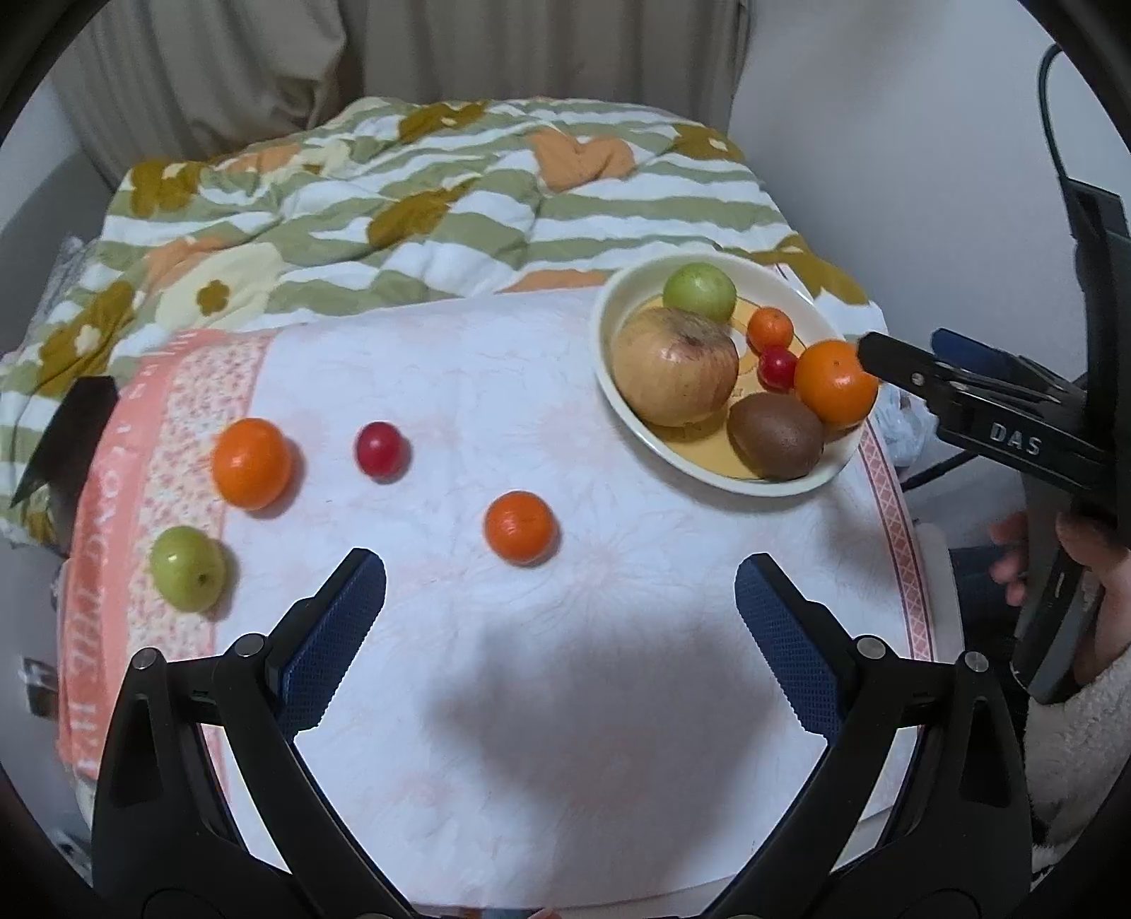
<question>Seen from the camera, is the motion right or left when the hand shifts sideways from where the red tomato at column 380, row 449 is to where the large orange at column 835, row 379 is?
[1] left
[2] right</question>
<answer>2</answer>
<question>Would moving the large orange at column 835, row 379 a bit to the right, as the camera sees it, bring it sideways closer to the mandarin at column 520, row 527?
[1] no
[2] yes</question>
<answer>1</answer>
